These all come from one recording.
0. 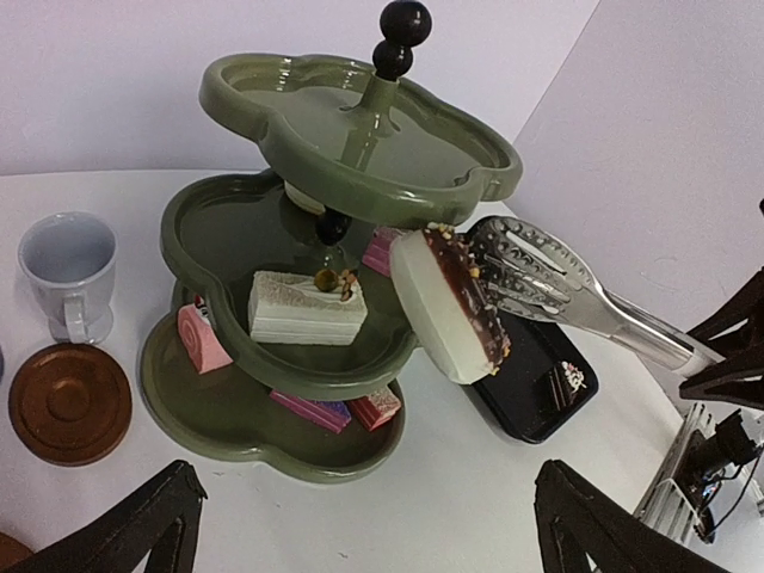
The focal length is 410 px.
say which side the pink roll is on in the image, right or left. Left
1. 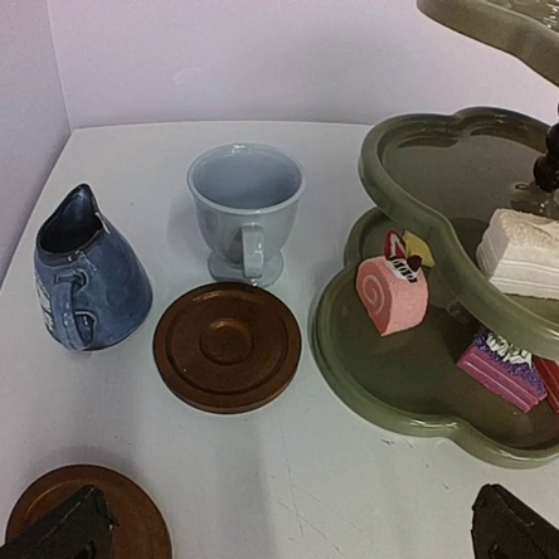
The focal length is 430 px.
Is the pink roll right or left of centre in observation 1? Right
